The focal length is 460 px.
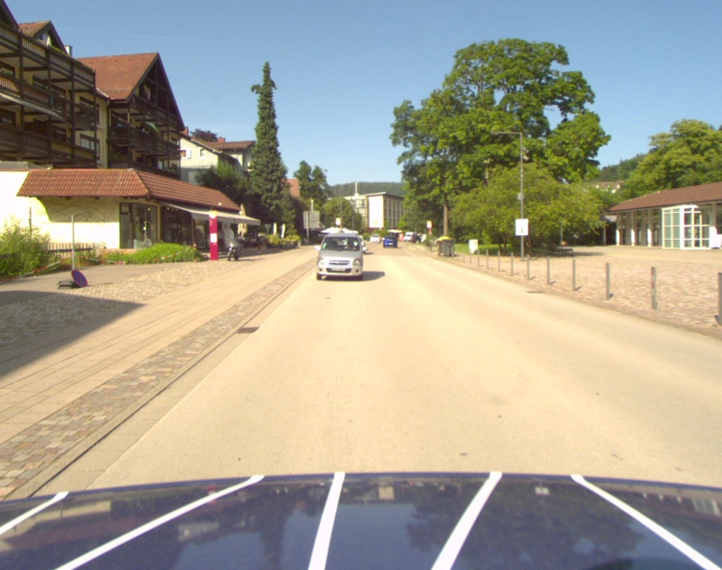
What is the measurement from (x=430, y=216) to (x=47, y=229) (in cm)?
5057

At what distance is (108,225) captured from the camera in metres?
23.3

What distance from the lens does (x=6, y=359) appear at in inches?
248

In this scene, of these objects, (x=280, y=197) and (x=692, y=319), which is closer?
(x=692, y=319)

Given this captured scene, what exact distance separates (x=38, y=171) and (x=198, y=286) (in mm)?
15363

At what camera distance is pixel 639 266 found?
20.2 m

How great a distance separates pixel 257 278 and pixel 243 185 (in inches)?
1453

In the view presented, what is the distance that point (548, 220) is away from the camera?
1051 inches

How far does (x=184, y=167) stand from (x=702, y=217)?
50.2m

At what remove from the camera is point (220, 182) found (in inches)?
1992

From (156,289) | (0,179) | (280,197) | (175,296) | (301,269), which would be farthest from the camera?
(280,197)

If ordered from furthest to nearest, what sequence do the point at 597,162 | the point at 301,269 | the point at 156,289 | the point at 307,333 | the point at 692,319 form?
1. the point at 597,162
2. the point at 301,269
3. the point at 156,289
4. the point at 692,319
5. the point at 307,333

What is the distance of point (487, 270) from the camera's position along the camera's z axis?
21535mm

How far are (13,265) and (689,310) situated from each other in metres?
20.9

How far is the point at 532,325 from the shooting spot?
8.74m

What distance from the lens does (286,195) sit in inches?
2390

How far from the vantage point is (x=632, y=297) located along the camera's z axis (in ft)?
40.0

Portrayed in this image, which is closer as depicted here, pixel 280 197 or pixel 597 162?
pixel 597 162

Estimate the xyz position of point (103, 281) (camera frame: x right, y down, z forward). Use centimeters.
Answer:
(-858, -13, 1498)

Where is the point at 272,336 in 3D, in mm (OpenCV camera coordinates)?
(-1588, 878, 8176)

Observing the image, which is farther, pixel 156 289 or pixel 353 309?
pixel 156 289

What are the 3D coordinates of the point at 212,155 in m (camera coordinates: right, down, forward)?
(-17.89, -15.41, 53.04)

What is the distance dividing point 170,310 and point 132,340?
284cm
